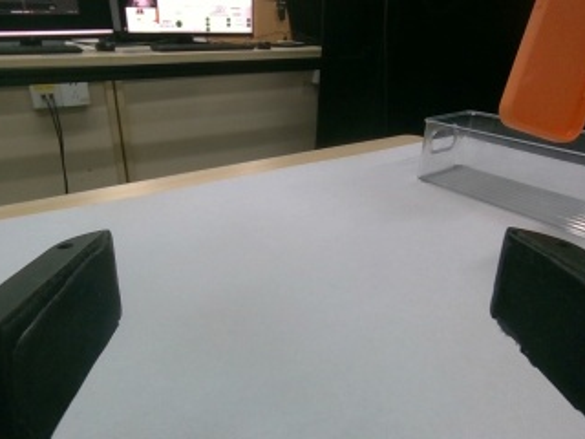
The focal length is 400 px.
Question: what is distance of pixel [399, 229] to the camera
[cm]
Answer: about 36.7 cm

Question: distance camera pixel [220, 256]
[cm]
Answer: about 30.6 cm

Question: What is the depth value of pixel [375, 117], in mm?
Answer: about 1574 mm

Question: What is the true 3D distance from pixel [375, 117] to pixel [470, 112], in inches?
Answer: about 43.7 in

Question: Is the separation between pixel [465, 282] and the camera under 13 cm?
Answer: no

